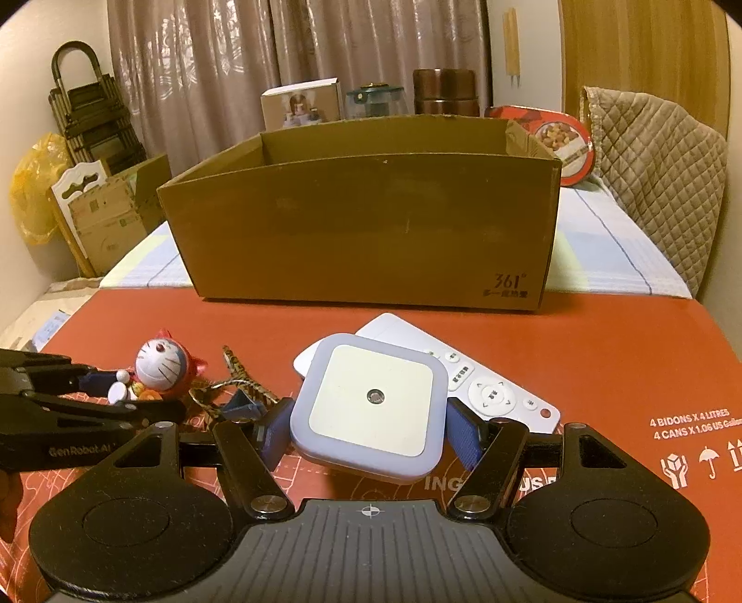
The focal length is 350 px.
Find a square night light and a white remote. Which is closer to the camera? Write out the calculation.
Square night light: pixel (371, 408), depth ≈ 12.9 cm
White remote: pixel (487, 389), depth ≈ 20.3 cm
Depths: 12.9 < 20.3
Answer: square night light
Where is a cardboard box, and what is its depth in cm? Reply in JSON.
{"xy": [362, 222], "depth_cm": 24.6}
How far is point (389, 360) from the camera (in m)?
0.145
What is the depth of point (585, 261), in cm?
32.2
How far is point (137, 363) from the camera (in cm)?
19.6
